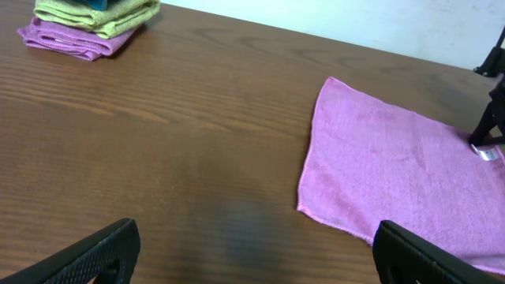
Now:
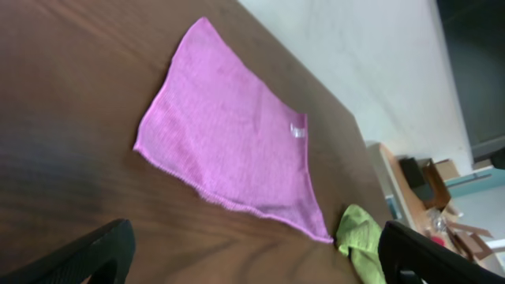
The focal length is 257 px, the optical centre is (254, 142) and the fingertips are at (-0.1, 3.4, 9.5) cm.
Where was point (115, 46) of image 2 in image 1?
[268, 132]
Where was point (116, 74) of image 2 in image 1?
[272, 152]
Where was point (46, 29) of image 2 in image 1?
[226, 140]
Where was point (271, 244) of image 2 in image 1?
out of view
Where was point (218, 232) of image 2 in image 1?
out of view
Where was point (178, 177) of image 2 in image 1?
[345, 230]
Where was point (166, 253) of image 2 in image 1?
out of view
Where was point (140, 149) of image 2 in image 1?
[303, 209]
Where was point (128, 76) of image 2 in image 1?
[281, 150]
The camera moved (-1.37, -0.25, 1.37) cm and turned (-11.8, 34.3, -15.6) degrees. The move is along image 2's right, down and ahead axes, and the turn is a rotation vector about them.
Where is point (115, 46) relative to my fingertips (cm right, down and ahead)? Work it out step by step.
Same point in image 1: (268, 132)
Lens distortion: small
Corrected for the turn = (268, 132) rotated by (11.8, -34.3, 15.6) degrees = (109, 51)
Disparity in x = 109 - 115 = -6 px, too small to triangulate
Depth by eye ≈ 26.6 cm
Right of the camera ≈ -14.6 cm
Down from the camera ≈ -10.0 cm
From the fingertips = (right, down, depth) - fingertips = (-14.6, -10.0, 26.6) - (-0.1, 3.4, 9.5) = (-14.5, -13.4, 17.1) cm
Between the fingers? no
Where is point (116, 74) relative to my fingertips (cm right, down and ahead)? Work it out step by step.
Same point in image 1: (272, 152)
Lens distortion: small
Corrected for the turn = (272, 152) rotated by (11.8, -34.3, 15.6) degrees = (109, 76)
Disparity in x = 109 - 116 = -7 px, too small to triangulate
Depth by eye ≈ 25.3 cm
Right of the camera ≈ -13.8 cm
Down from the camera ≈ -6.8 cm
From the fingertips = (right, down, depth) - fingertips = (-13.8, -6.8, 25.3) - (-0.1, 3.4, 9.5) = (-13.7, -10.2, 15.8) cm
Between the fingers? no
